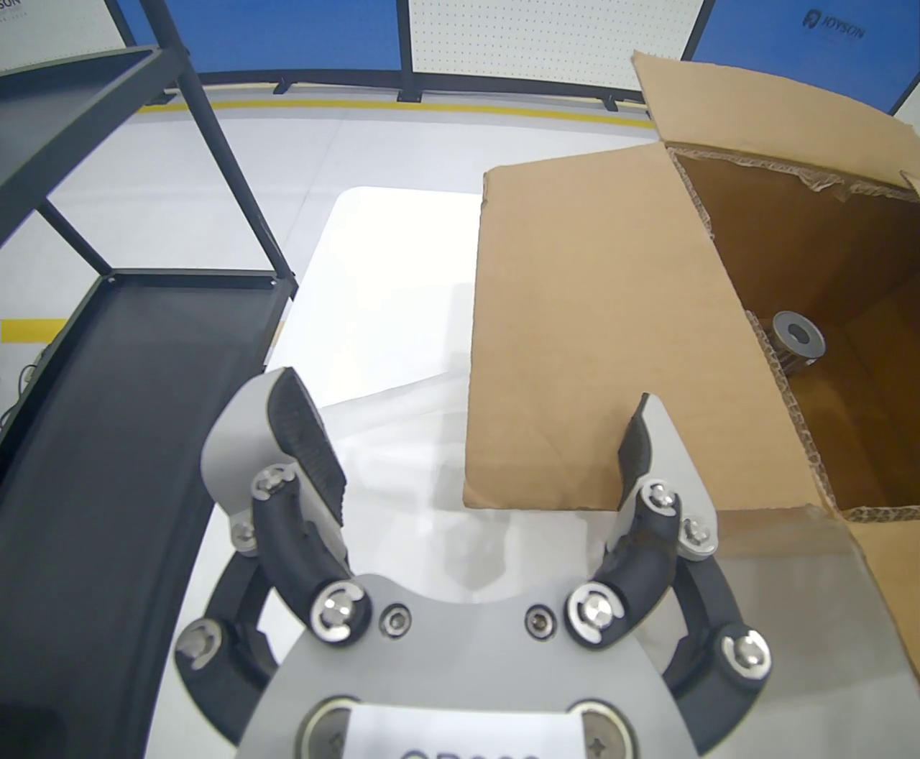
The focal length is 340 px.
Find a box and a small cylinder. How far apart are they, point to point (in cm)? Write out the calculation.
Box: pixel (621, 269), depth: about 16.3 cm
Small cylinder: pixel (796, 341), depth: about 25.5 cm
Gap in the image plane: about 18.6 cm
Depth gap = 25.5 - 16.3 = 9.2 cm
Straight-line distance = sqrt(gap in the image plane^2 + depth gap^2) = sqrt(18.6^2 + 9.2^2) = 20.8 cm
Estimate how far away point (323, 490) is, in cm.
9.5
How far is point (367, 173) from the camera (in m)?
1.497
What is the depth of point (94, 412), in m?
0.479
